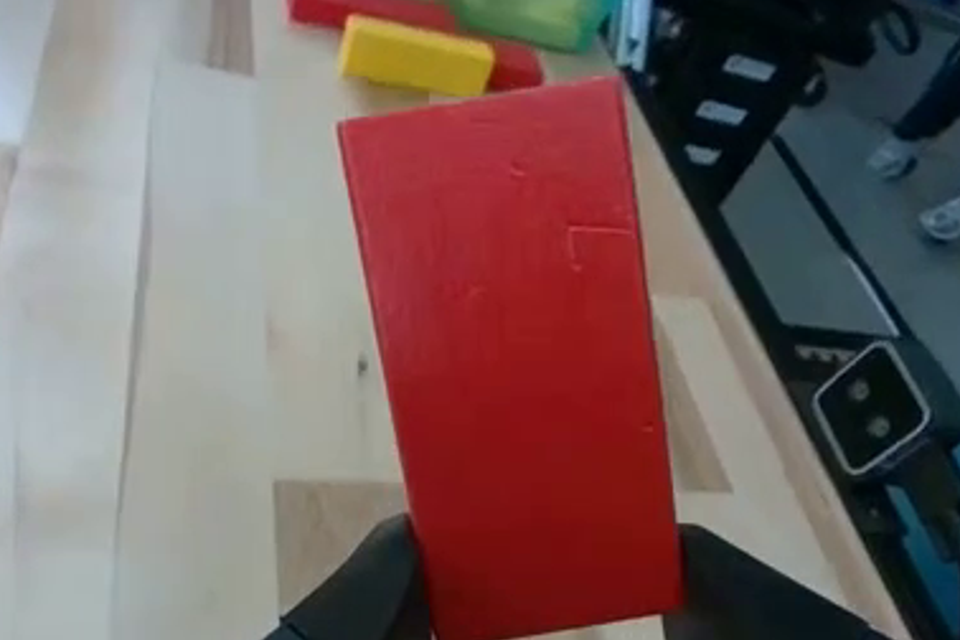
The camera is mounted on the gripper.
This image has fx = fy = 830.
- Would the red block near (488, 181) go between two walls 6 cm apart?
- Yes.
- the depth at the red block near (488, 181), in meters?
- 0.085 m.
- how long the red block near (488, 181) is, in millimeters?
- 57 mm.
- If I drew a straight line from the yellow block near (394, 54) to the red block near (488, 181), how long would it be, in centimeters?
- 36.3 cm.
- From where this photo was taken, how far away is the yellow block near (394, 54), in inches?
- 16.1 in.
